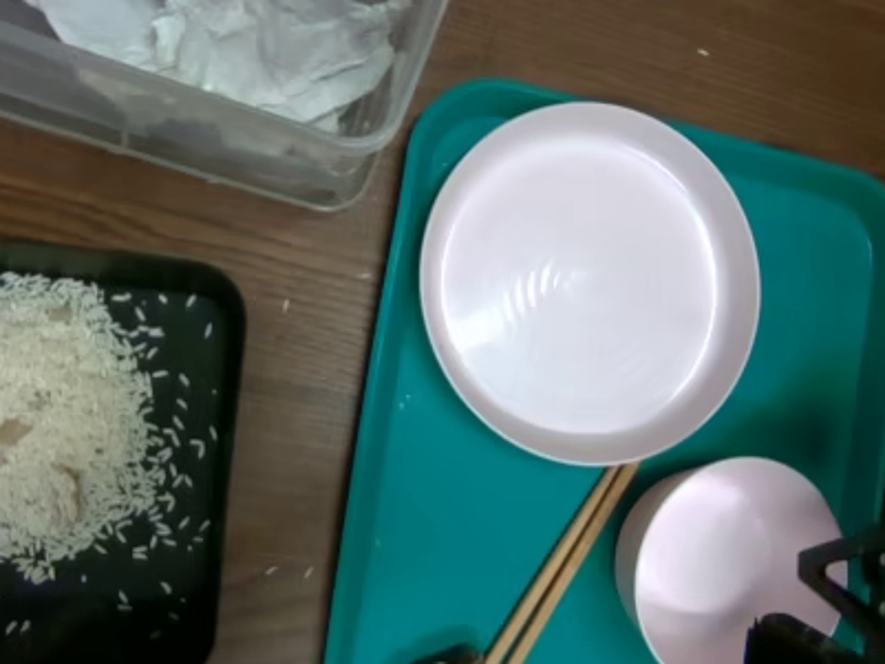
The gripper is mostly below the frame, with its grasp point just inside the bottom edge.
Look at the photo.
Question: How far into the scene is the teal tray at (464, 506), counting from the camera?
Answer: 37 cm

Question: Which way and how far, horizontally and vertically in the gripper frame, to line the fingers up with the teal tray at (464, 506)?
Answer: right by 2 cm, down by 15 cm

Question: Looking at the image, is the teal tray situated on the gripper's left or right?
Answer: right

